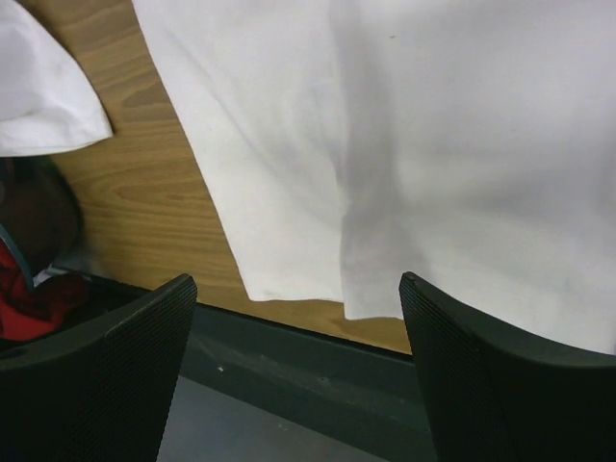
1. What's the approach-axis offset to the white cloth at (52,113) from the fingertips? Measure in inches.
7.1 in in the pointing direction.
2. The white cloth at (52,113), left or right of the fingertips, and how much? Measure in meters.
Roughly 0.195 m to the left for the white cloth at (52,113).
